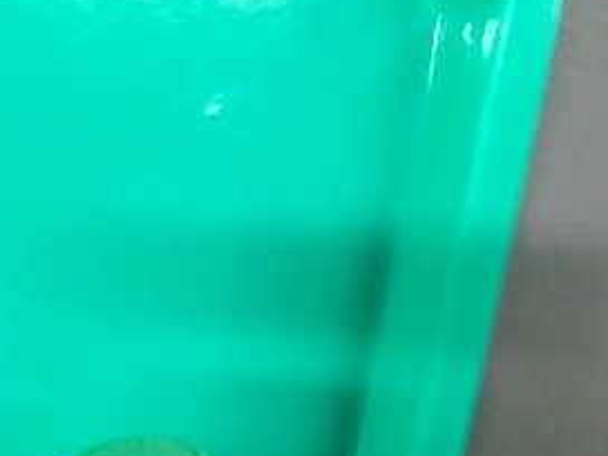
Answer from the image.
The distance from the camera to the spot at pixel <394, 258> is 262 millimeters.
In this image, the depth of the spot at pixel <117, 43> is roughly 247 millimeters.
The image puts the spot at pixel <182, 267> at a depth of 260 millimeters.
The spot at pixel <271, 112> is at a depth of 253 millimeters.
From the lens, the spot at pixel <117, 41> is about 247 millimeters away.
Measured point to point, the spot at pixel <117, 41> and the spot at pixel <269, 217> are 67 millimeters apart.
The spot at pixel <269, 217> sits 259 millimeters from the camera.
